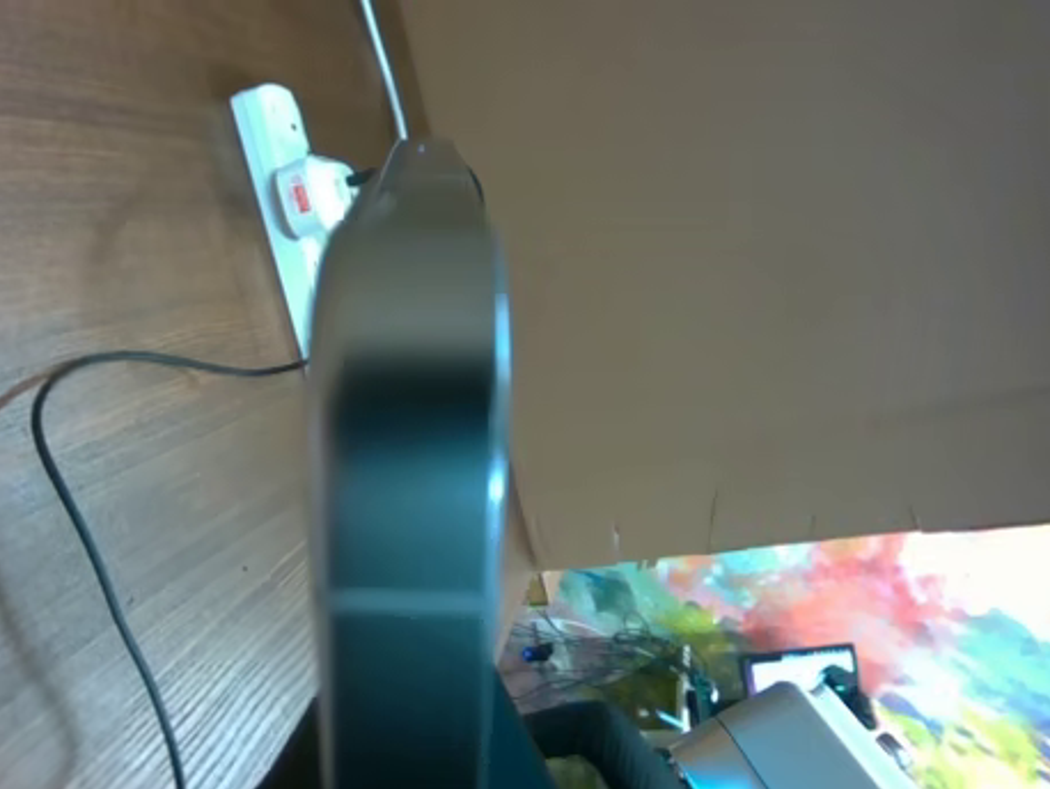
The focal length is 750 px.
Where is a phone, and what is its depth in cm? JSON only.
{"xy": [406, 436], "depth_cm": 5.3}
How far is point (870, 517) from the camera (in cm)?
84.5
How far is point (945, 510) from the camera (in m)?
0.818
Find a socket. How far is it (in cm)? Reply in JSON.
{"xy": [273, 125], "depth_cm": 49.3}
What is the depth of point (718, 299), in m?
0.818
